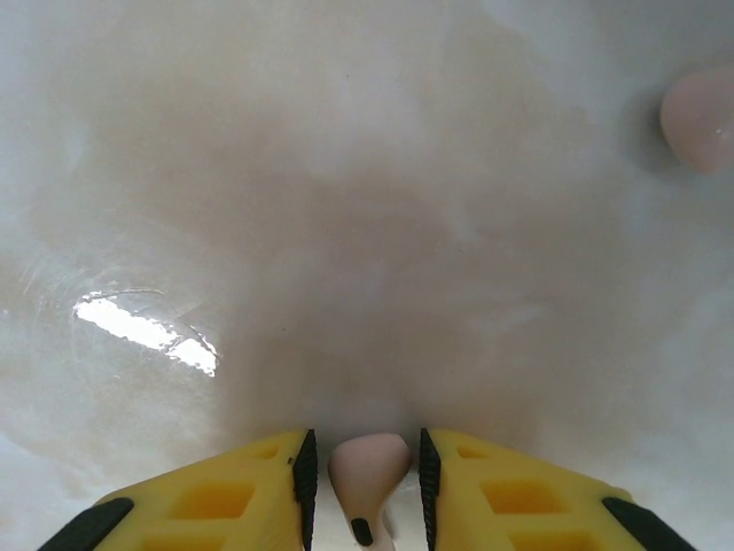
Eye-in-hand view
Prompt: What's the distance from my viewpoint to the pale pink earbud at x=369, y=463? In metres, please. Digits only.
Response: 0.087

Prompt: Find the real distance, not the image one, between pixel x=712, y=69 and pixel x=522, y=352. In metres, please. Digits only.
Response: 0.060

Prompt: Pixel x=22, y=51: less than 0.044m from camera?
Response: No.

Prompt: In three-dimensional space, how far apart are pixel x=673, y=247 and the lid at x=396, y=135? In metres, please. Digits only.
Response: Can't see any lid.

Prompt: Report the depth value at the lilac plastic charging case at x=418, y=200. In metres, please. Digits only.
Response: No lilac plastic charging case visible.

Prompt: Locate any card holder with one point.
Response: Can't see any card holder.

